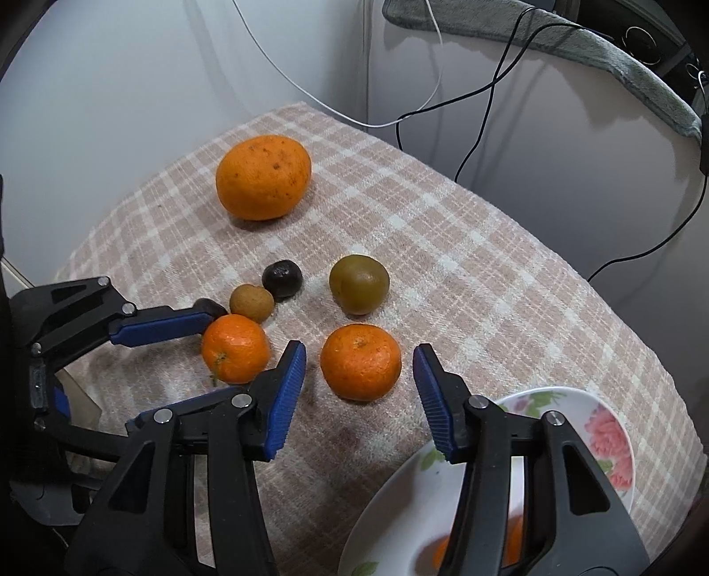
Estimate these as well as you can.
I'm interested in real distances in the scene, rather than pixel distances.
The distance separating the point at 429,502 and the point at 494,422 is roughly 7 cm.
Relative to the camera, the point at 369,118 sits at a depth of 45 cm.
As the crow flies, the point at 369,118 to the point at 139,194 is 41 cm.
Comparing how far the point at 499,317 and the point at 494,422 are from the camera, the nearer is the point at 494,422.
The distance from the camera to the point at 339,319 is 16 cm.
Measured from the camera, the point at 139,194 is 23 cm away.
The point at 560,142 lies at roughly 23 cm from the camera.
